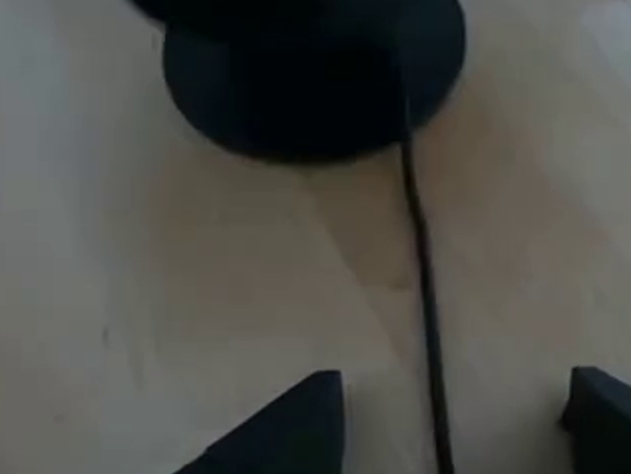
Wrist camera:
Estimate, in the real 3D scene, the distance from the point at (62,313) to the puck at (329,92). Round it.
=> About 7 cm.
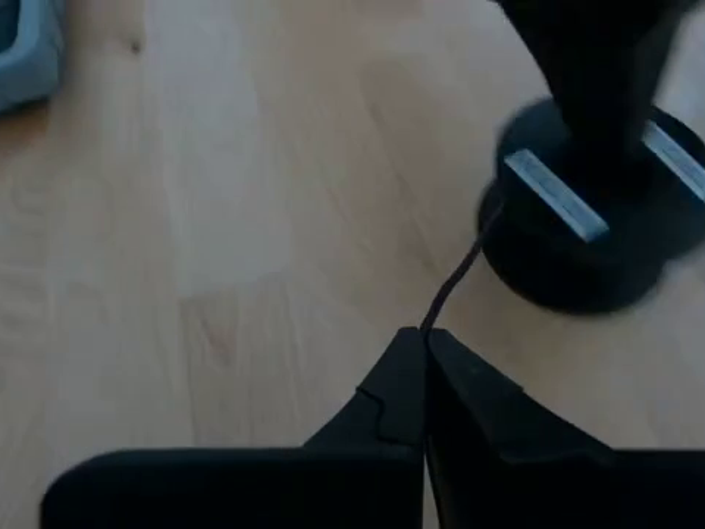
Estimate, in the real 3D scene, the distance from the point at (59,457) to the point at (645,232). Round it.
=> About 18 cm.
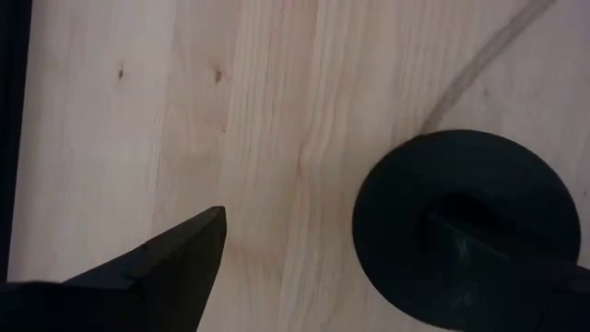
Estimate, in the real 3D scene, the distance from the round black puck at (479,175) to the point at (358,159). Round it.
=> About 5 cm.
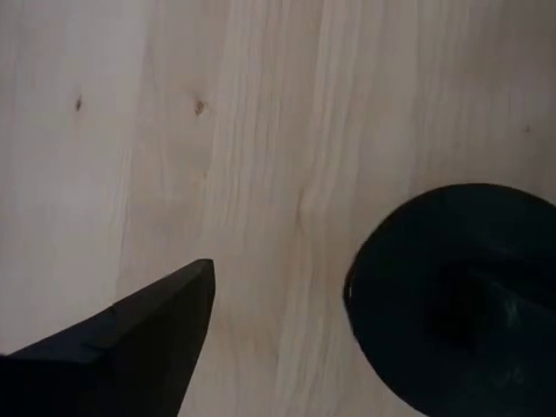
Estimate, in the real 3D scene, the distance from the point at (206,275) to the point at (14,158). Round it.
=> About 18 cm.
